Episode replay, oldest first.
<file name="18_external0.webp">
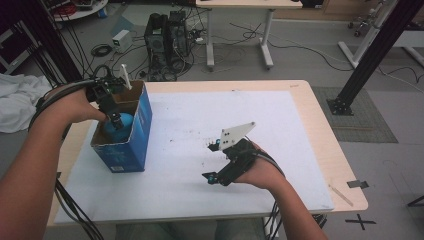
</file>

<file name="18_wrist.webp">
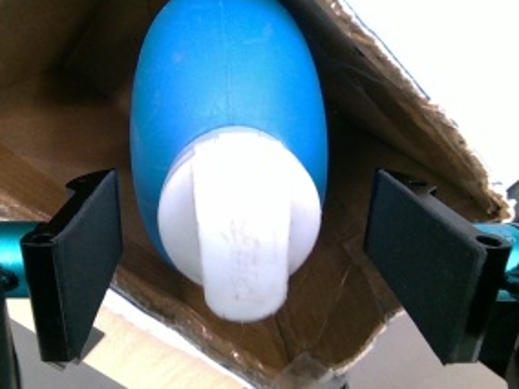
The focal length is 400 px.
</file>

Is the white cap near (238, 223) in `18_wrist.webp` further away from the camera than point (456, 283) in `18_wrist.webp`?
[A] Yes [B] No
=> [B]
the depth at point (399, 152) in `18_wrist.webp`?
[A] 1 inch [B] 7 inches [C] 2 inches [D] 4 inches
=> [B]
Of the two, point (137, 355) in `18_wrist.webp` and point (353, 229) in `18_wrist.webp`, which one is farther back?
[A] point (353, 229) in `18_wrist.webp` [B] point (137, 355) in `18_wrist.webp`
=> [B]
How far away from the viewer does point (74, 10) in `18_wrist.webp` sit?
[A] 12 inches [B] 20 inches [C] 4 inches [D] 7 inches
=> [D]
